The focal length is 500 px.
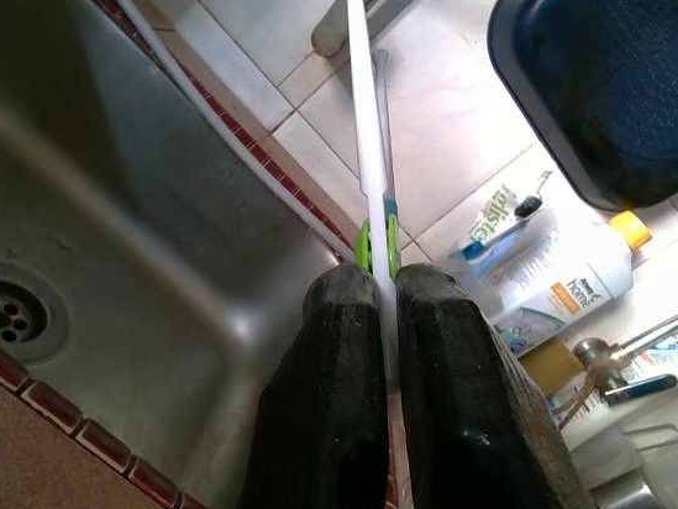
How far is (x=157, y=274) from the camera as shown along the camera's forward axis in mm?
468

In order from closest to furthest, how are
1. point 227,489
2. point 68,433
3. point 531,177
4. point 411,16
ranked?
point 68,433 < point 227,489 < point 411,16 < point 531,177

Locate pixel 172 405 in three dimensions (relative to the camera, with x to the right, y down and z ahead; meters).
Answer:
(-0.132, 0.120, 0.394)

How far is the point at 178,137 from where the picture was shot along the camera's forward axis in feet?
1.426

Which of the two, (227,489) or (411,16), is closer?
(227,489)

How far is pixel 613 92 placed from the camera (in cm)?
44.3

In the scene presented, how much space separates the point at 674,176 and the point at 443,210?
0.221 meters

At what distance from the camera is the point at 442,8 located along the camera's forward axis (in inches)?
18.29

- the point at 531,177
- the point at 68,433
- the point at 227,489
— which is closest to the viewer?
the point at 68,433

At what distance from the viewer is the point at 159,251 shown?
47.2 centimetres

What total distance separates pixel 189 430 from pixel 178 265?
0.519 ft

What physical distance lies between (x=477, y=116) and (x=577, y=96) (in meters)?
0.094

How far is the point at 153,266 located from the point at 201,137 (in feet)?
0.429

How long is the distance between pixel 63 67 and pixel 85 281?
0.594 ft

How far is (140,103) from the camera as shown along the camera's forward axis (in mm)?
425

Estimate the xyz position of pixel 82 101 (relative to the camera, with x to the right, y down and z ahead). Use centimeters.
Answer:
(-22.3, -13.2, 42.6)

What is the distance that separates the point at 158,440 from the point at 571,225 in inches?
17.36

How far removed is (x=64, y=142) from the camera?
439 mm

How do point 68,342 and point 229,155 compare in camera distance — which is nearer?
point 68,342

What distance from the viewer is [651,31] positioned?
0.418m

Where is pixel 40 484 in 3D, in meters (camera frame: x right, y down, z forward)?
(-0.078, 0.060, 0.130)

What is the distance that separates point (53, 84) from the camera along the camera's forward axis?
1.370 feet

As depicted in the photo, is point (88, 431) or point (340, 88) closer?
point (88, 431)
